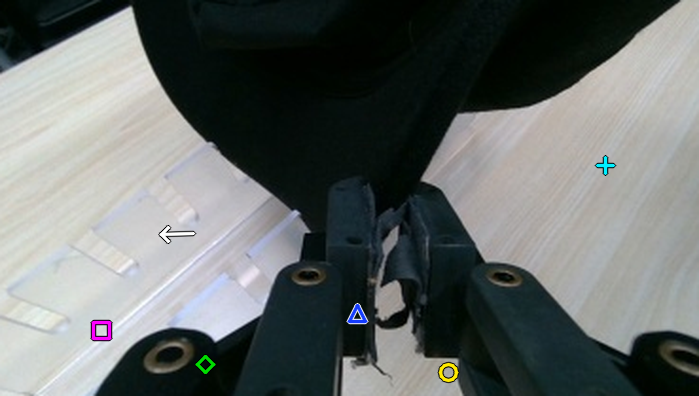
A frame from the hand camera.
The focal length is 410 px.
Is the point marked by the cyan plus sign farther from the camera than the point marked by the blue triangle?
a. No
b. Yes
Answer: b.
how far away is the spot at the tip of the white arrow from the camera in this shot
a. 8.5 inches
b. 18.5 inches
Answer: a.
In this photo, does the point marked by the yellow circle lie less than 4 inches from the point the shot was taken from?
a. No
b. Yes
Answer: a.
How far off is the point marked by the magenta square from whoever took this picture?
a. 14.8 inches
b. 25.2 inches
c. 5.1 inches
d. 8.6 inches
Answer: d.
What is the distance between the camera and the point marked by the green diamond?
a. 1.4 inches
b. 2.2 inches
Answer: b.
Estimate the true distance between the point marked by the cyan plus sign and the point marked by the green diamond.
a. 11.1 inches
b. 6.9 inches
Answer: a.
